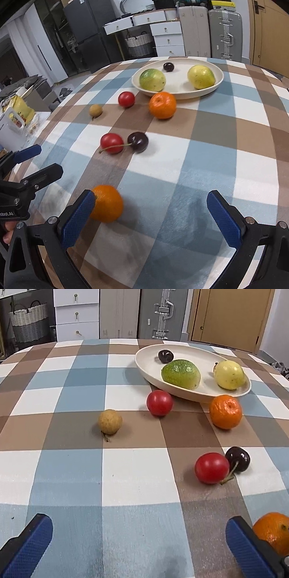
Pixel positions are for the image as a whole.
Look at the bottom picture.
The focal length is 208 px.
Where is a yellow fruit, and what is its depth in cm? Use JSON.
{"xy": [229, 375], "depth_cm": 27.6}
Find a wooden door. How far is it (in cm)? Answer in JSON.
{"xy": [231, 292], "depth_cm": 146.0}
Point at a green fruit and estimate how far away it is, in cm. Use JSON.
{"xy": [180, 374], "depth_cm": 24.7}
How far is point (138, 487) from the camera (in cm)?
17.9
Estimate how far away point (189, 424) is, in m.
0.242
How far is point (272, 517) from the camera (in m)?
0.133
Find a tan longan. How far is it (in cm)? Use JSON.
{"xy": [110, 422], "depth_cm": 20.5}
